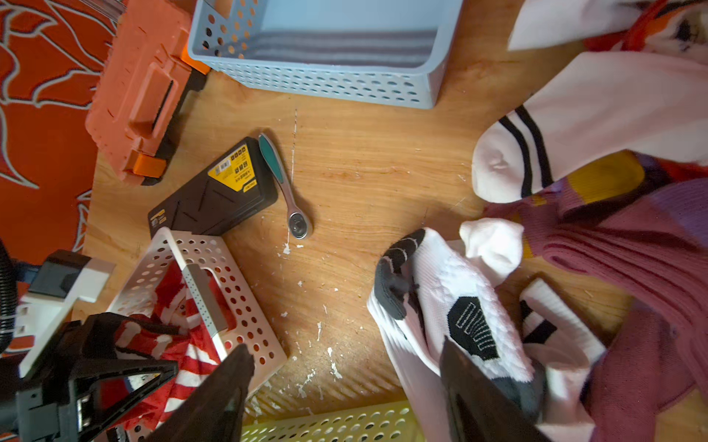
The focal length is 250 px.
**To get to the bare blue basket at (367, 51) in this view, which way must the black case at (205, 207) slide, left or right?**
right

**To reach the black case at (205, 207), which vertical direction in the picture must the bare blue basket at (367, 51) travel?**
down

